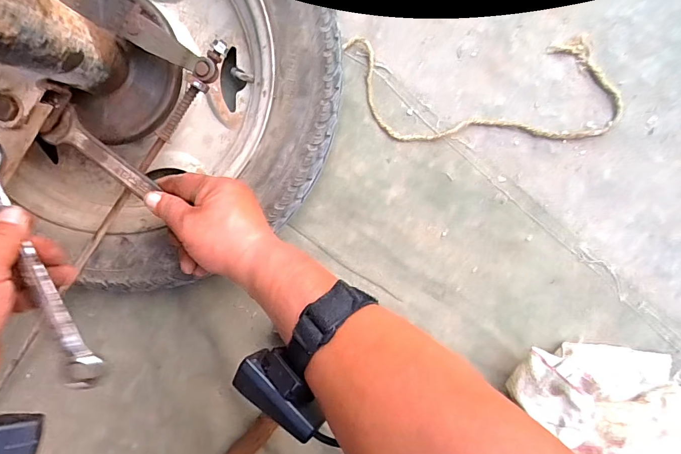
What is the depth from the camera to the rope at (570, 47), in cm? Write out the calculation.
Opposite edges: (366, 93), (620, 91)
Actual span parallel to the image plane ≈ 28.3 cm
Apparent span = √((620 − 366)² + (93 − 91)²) = 254 px
Focal length ≈ 400 px
Distance = focal length × actual span / apparent span = 400 × 28.3 / 254 = 44.6 cm
